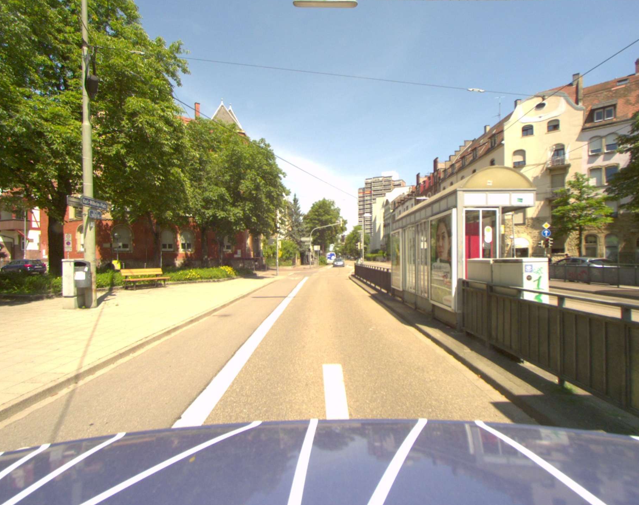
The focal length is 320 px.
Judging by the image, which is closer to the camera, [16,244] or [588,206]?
[588,206]

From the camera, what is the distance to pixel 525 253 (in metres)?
38.6

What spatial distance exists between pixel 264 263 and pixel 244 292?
27.8 m

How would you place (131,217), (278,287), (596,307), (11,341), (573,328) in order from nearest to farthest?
(573,328), (11,341), (596,307), (278,287), (131,217)

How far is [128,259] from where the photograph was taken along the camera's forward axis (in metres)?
31.9

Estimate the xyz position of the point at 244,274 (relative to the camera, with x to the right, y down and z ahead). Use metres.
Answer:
(-5.70, 1.73, 24.28)

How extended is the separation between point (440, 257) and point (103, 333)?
23.2 ft

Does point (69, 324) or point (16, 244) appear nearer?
point (69, 324)

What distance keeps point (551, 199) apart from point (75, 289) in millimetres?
44070

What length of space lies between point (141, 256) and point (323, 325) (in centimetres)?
3132

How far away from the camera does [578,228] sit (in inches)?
1302

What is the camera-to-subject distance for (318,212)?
61348mm

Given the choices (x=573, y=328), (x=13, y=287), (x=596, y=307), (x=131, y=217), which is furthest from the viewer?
(x=131, y=217)

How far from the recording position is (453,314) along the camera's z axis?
5.66 metres

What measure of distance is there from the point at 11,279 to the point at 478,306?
15085mm

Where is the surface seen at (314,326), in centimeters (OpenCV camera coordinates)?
(-13, 175, 752)

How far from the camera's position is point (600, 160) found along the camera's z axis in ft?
113

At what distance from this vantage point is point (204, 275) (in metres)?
17.4

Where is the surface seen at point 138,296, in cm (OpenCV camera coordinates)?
(-693, 168, 1210)

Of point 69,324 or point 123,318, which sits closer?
point 69,324

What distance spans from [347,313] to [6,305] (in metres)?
10.5

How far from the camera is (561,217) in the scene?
3399 centimetres

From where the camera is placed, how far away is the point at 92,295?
8.57 meters
